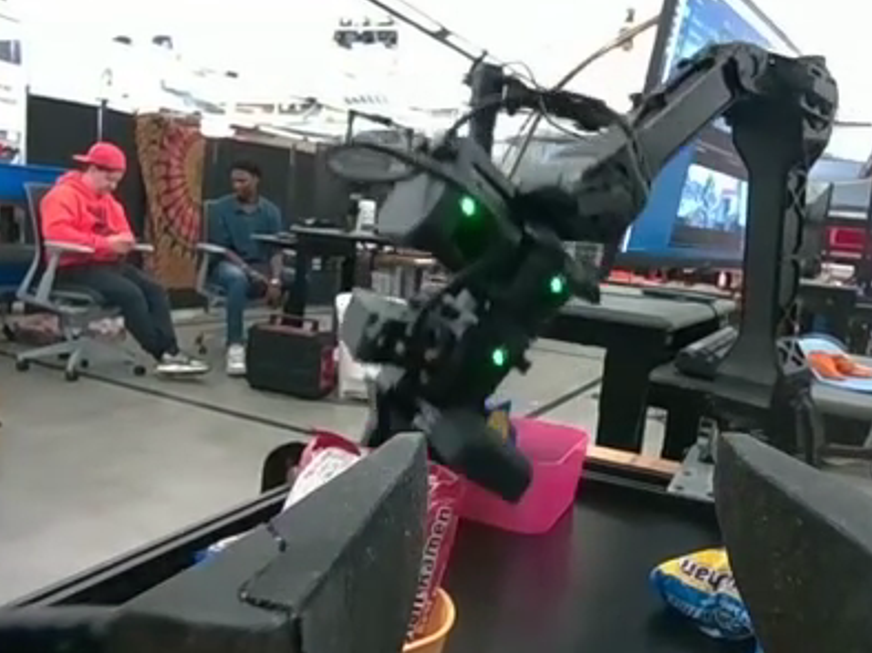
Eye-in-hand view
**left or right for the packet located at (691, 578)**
right

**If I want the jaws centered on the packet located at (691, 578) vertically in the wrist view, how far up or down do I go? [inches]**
down: 10.3 inches

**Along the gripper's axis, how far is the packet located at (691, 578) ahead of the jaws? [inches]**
11.9 inches

